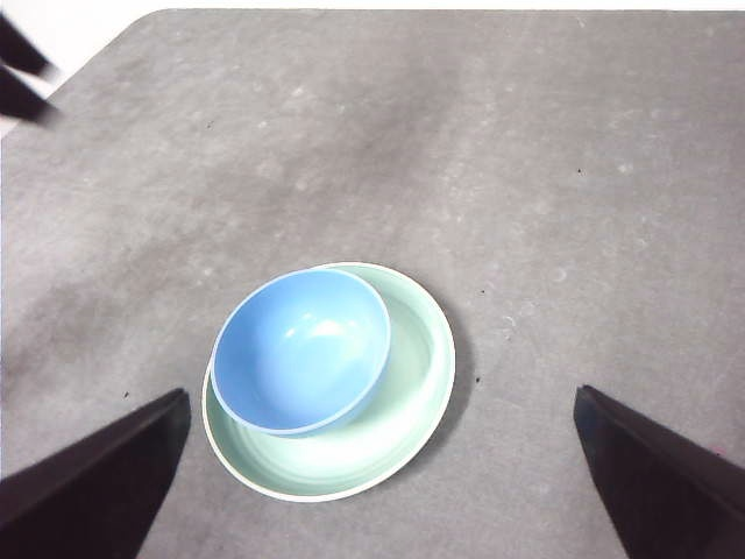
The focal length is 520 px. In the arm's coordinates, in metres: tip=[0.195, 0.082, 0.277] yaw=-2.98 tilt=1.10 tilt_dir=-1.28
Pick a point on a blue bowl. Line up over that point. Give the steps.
Blue bowl: pixel (300, 349)
Going straight down, the gripper lands: below the image
Gap right in the image ≈ -0.131 m
Gap up in the image ≈ 0.185 m
Image right, in the arm's axes = (cos(yaw), sin(yaw)) = (cos(-2.98), sin(-2.98)) = (-0.987, -0.161)
Image up, in the arm's axes = (-sin(yaw), cos(yaw)) = (0.161, -0.987)
Move = gap right * image right + gap up * image up = -0.131 * (-0.987, -0.161) + 0.185 * (0.161, -0.987) = (0.159, -0.162) m
New position = tip + move = (0.195, 0.082) + (0.159, -0.162) = (0.354, -0.080) m
Distance to move = sqrt(0.159^2 + (-0.162)^2) = 0.227 m
Lined up to begin with (within 0.02 m)? 0.227 >= 0.02, so no
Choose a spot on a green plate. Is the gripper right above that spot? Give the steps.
Green plate: pixel (332, 465)
Going straight down, the gripper lands: below the image
Gap right in the image ≈ -0.101 m
Gap up in the image ≈ 0.090 m
Image right, in the arm's axes = (cos(yaw), sin(yaw)) = (cos(-2.98), sin(-2.98)) = (-0.987, -0.161)
Image up, in the arm's axes = (-sin(yaw), cos(yaw)) = (0.161, -0.987)
Move = gap right * image right + gap up * image up = -0.101 * (-0.987, -0.161) + 0.090 * (0.161, -0.987) = (0.114, -0.073) m
New position = tip + move = (0.195, 0.082) + (0.114, -0.073) = (0.309, 0.009) m
Distance to move = sqrt(0.114^2 + (-0.073)^2) = 0.135 m
Lined up (within 0.02 m)? 0.135 >= 0.02, so no
